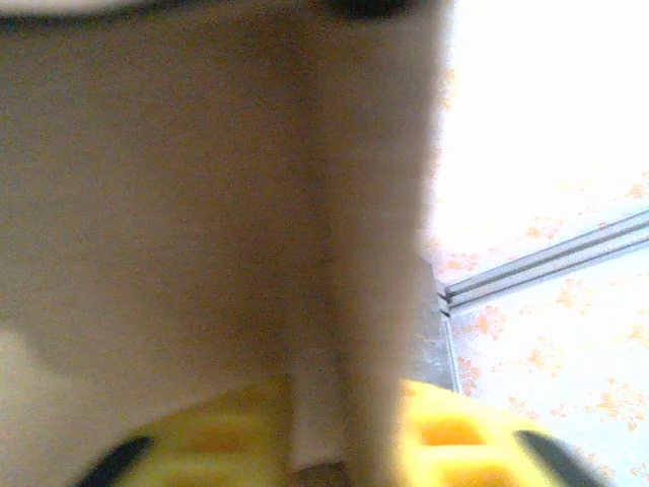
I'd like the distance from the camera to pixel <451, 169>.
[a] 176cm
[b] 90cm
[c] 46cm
[c]
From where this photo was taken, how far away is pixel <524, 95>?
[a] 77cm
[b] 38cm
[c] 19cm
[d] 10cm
[b]
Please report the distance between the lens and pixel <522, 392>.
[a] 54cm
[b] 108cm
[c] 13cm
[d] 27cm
[a]
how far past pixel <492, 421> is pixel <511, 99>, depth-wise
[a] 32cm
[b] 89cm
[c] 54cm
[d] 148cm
[a]
